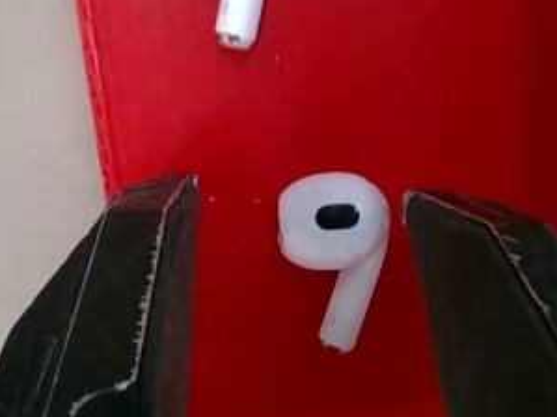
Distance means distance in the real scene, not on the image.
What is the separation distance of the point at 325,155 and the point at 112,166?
37 mm

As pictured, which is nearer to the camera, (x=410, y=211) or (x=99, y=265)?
(x=99, y=265)

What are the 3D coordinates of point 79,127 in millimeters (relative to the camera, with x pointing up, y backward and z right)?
(13, -114, -31)

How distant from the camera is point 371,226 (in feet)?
0.398

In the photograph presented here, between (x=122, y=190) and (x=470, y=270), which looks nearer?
(x=470, y=270)

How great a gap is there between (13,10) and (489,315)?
0.081 meters

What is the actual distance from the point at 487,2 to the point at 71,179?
7.6 cm

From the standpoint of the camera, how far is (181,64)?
122mm

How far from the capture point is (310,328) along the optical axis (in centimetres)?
12.9

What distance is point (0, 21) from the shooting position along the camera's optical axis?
11.0cm

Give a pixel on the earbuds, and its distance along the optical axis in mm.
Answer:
(330, 241), 120 mm

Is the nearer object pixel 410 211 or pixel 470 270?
pixel 470 270

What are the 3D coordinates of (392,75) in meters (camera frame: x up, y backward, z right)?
(0.023, -0.127, 0.020)

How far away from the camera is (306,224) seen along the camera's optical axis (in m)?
0.121

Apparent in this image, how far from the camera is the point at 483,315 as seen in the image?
80 mm

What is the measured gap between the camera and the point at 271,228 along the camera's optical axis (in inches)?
5.08

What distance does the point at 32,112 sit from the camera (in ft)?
0.374
